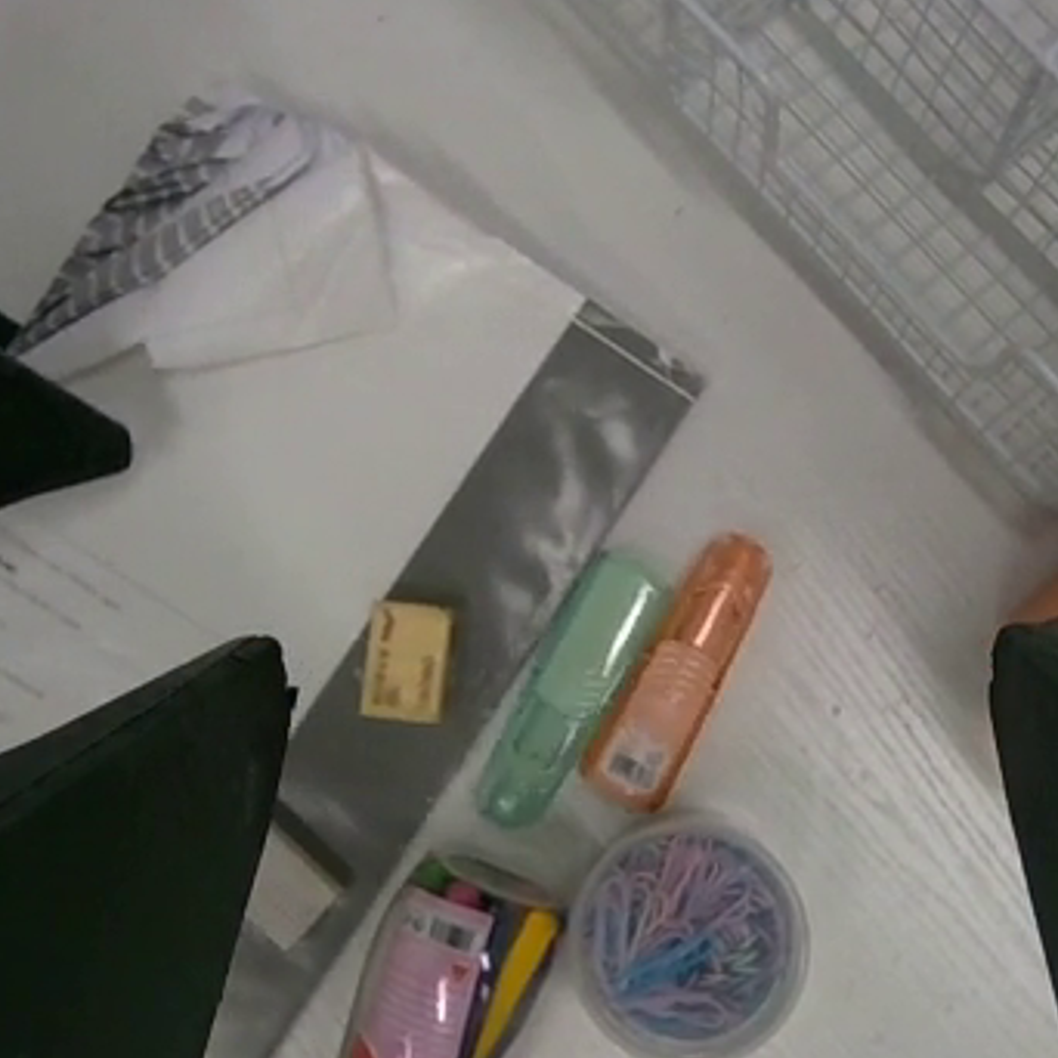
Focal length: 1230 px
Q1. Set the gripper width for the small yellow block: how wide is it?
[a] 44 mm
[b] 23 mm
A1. b

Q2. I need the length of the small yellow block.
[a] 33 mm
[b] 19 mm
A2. a

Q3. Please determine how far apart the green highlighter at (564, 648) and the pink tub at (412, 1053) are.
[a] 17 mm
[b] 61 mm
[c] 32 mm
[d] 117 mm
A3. d

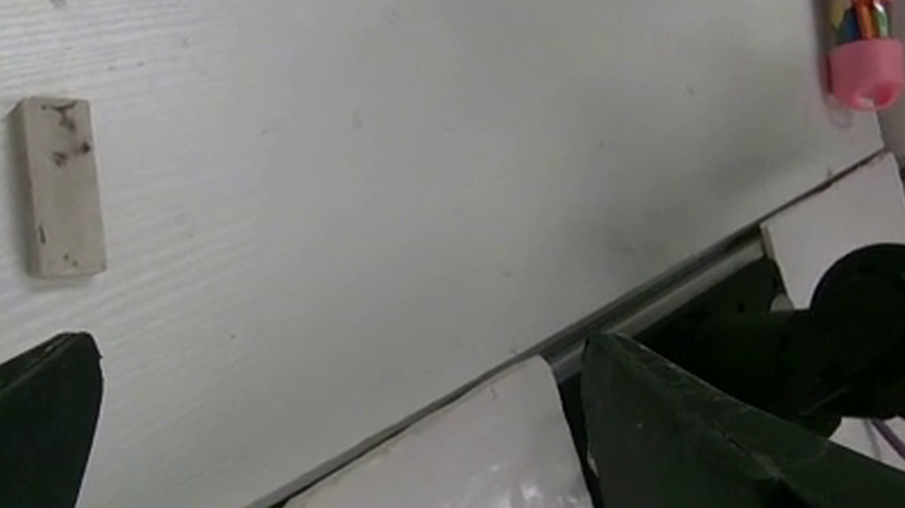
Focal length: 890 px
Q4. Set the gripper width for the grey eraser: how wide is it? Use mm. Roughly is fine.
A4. 21 mm

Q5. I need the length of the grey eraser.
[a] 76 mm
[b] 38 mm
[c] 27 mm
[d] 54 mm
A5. d

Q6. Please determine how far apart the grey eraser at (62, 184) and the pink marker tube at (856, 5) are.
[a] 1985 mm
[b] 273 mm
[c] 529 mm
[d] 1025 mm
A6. c

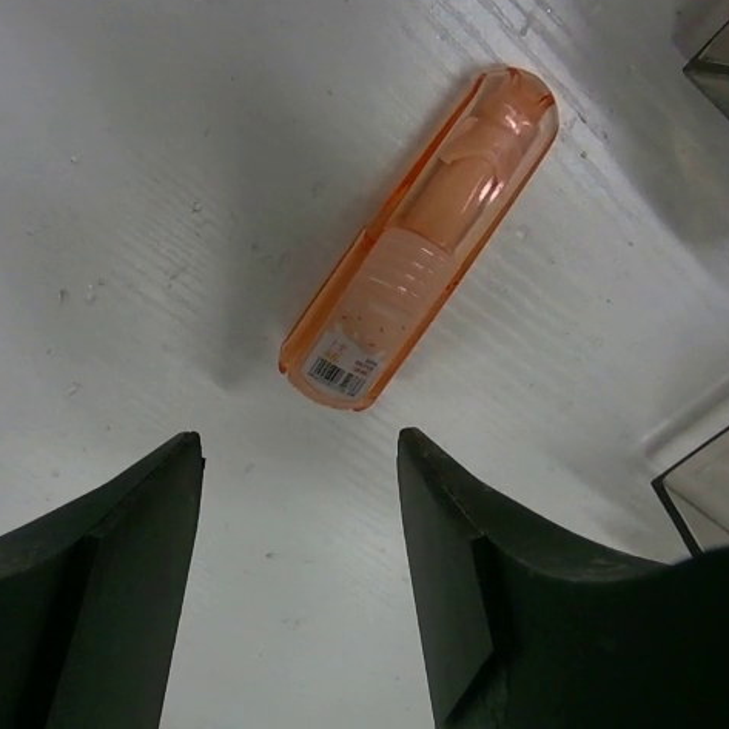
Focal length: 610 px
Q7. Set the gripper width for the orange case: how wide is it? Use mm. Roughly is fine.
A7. 24 mm

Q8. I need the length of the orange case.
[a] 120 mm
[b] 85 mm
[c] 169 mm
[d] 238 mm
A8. b

